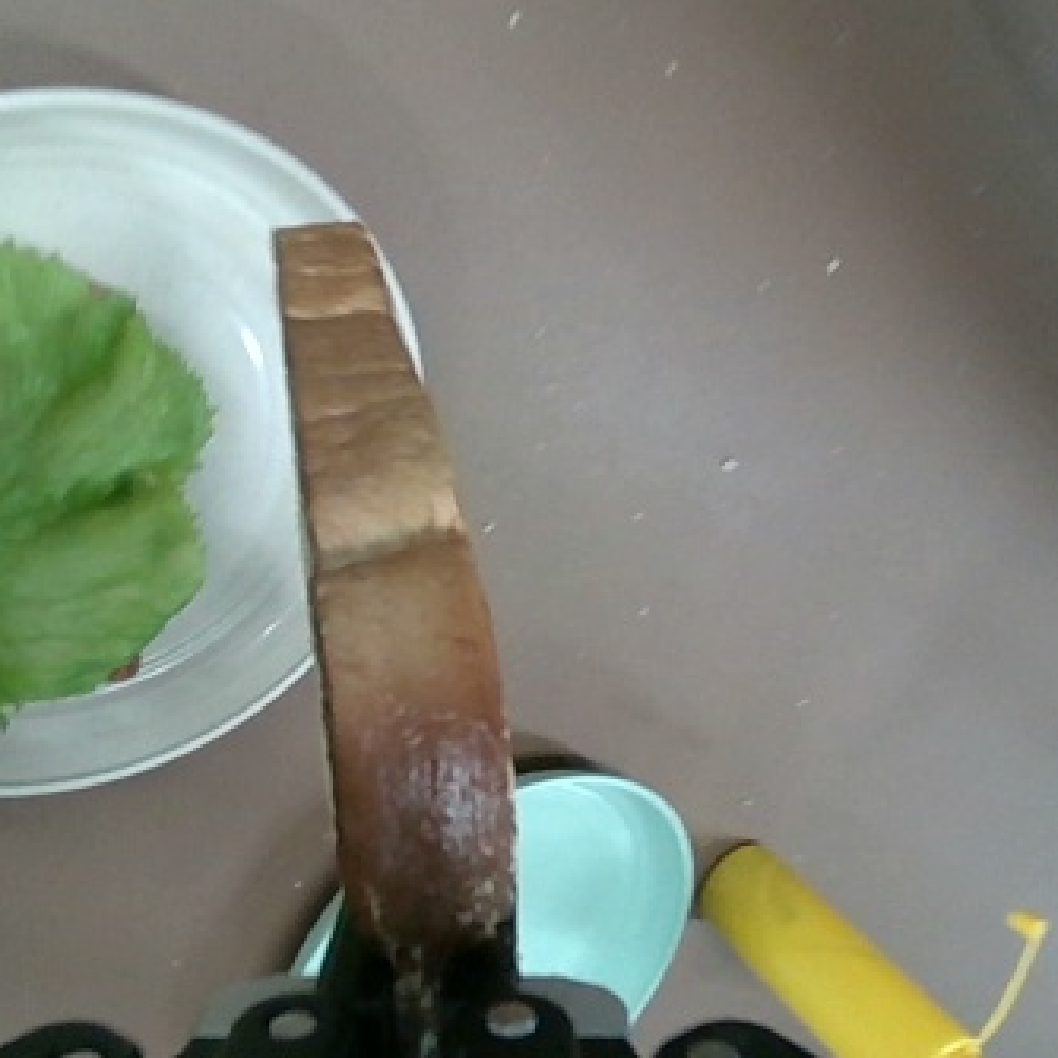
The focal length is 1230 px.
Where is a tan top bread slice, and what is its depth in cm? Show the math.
Location: (403, 622)
Edge pixels: (315, 606), (479, 589)
Span in the image = sqrt((479 - 315)^2 + (606 - 589)^2) = 165 px
Physical span ≈ 1.8 cm
Depth = focal length * physical span / span in the image = 1230 * 1.8 / 165 = 13.4 cm
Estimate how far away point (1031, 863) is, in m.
0.823
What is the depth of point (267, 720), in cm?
42.5
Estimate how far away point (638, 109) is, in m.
0.409
